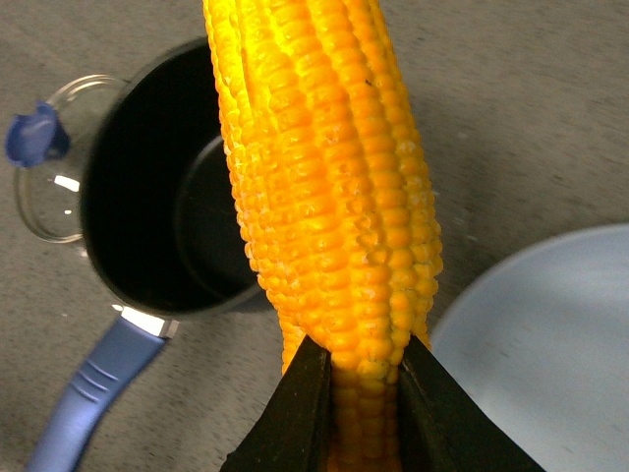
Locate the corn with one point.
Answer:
(324,197)

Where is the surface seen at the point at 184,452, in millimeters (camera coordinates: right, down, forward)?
(-95, 154, 281)

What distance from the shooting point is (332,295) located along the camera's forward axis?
81 mm

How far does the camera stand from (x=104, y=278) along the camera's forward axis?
22.5cm

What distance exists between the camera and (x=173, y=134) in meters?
0.289

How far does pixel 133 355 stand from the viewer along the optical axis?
0.709ft

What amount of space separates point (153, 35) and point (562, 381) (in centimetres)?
43.7

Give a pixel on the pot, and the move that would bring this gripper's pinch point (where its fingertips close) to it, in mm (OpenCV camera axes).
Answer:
[147,217], offset (-133, -40, 192)

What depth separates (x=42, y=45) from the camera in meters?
0.449

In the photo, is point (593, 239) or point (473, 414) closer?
point (473, 414)

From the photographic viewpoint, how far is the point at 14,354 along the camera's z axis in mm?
357

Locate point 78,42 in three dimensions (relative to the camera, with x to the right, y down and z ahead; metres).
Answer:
(-0.260, -0.217, 0.425)

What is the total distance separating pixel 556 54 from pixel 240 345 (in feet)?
0.933

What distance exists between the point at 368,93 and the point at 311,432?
66mm

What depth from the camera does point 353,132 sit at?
81mm

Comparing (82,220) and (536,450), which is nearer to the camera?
(536,450)

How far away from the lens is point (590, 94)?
0.232m

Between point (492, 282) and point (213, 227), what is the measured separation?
20.2 centimetres

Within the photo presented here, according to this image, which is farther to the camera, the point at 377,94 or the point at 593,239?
the point at 593,239
